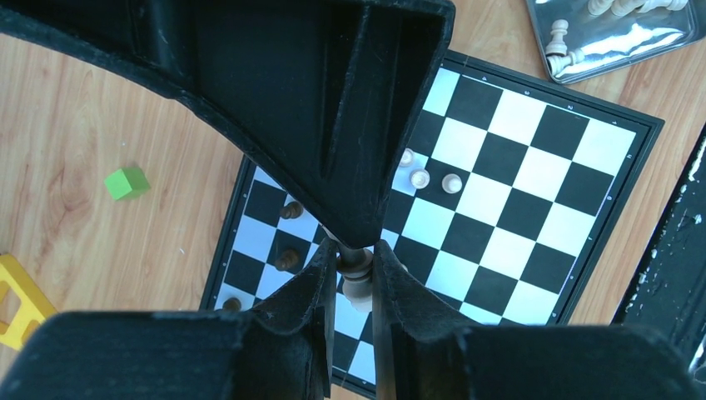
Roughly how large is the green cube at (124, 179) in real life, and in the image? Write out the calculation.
Real size ≈ 3.2 cm
Endpoints: (118, 169), (135, 198)
Apparent size = √((135 − 118)² + (198 − 169)²) = 34 px
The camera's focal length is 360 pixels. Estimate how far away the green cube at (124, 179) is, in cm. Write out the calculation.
Distance = focal length × real size / apparent size = 360 × 3.2 / 34 = 33.9 cm
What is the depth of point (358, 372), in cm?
33.7
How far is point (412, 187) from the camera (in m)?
0.31
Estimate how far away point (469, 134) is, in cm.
29.7
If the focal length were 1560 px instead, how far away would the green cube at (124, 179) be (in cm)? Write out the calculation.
Distance = focal length × real size / apparent size = 1560 × 3.2 / 34 = 146.8 cm
